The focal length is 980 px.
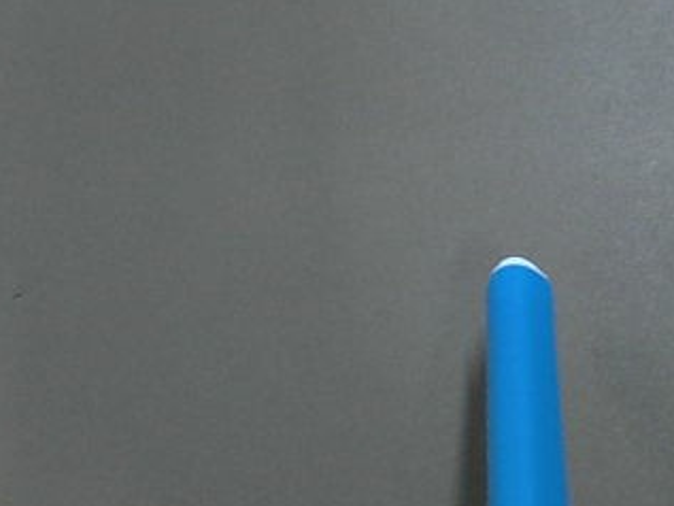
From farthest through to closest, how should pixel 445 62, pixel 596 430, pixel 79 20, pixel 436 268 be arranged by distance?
pixel 79 20, pixel 445 62, pixel 436 268, pixel 596 430

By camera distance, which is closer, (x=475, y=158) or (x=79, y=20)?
(x=475, y=158)

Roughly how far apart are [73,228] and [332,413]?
8.5 cm

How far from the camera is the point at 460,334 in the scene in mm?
238

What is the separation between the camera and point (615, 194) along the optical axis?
0.242 m

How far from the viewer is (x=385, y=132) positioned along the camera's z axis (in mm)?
262

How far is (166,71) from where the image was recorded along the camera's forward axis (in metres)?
0.277

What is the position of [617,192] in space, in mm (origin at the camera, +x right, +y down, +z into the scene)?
(71, -15, 242)

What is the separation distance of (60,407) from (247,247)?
0.195ft

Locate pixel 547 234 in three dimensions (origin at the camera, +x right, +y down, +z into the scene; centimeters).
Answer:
(5.2, -0.5, 24.1)

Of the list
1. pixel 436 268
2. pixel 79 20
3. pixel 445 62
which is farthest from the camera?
pixel 79 20

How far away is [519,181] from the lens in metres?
0.249

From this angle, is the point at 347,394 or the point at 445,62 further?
the point at 445,62

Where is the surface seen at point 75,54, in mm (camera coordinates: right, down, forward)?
(-71, -54, 284)

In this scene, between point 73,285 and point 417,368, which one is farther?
point 73,285

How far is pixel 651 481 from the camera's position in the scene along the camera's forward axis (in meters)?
0.216

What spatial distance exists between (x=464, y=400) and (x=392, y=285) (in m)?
0.035

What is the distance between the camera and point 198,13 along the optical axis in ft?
0.929

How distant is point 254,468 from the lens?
9.16 inches

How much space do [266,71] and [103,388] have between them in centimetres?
9.5

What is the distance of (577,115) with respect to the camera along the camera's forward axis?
0.826 feet

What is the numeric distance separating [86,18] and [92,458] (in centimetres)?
12.4

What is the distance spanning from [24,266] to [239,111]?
0.223ft
